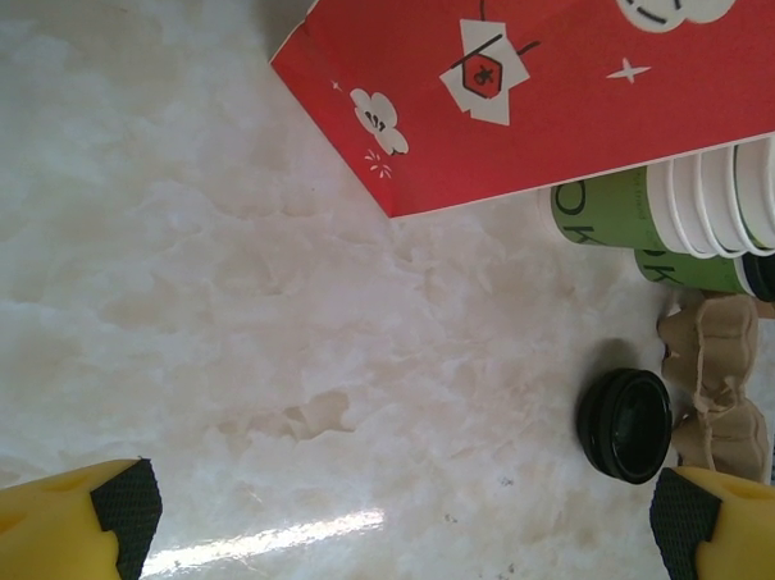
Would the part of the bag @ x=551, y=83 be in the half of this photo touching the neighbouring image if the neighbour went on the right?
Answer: Yes.
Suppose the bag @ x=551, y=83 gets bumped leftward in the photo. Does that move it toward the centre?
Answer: Yes.
